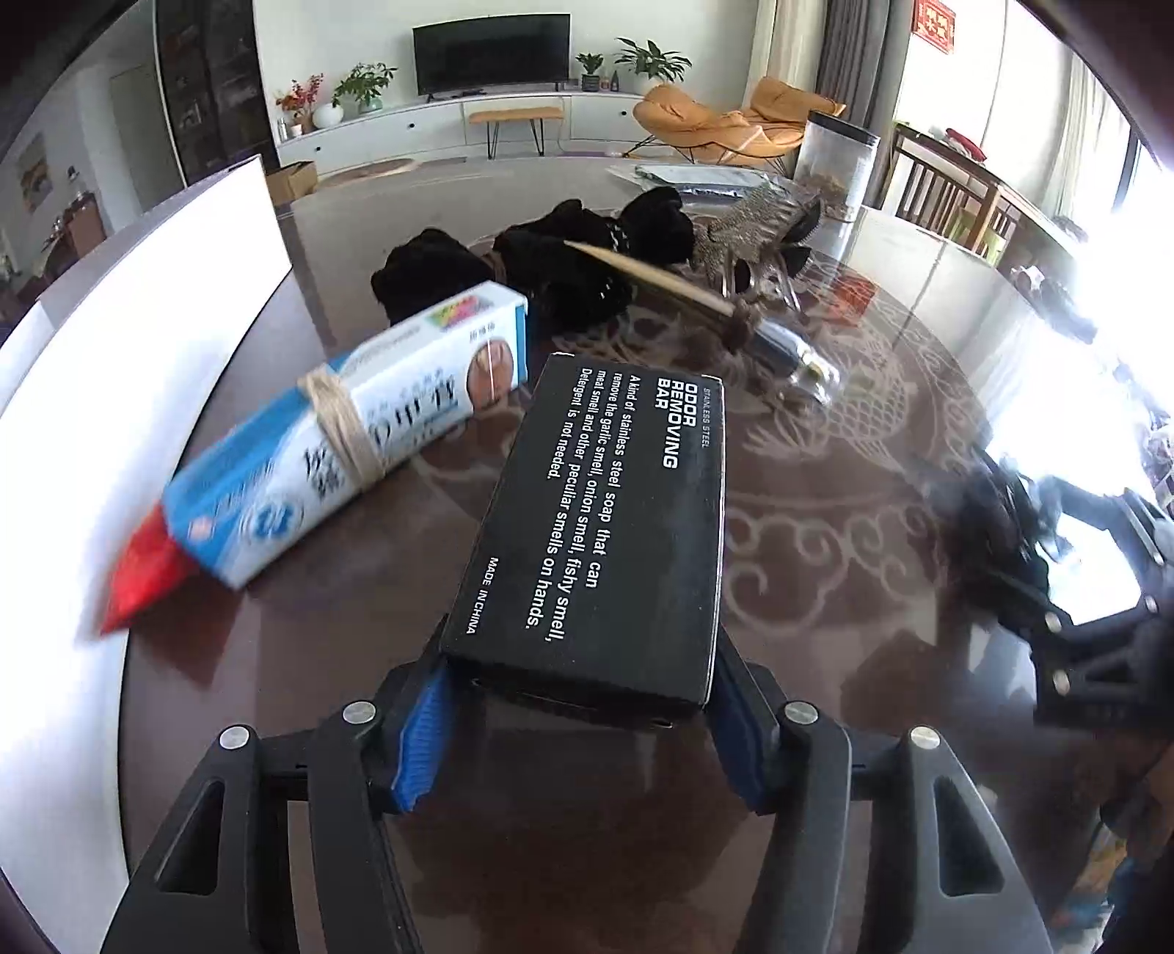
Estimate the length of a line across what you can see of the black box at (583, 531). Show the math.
Physical span: about 5.5 cm
Opposite edges: (486, 517), (721, 552)
Apparent span = sqrt((721 - 486)^2 + (552 - 517)^2) = 238 px
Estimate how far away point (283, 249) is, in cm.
24.5
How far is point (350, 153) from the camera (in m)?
1.821
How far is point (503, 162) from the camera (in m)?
0.401
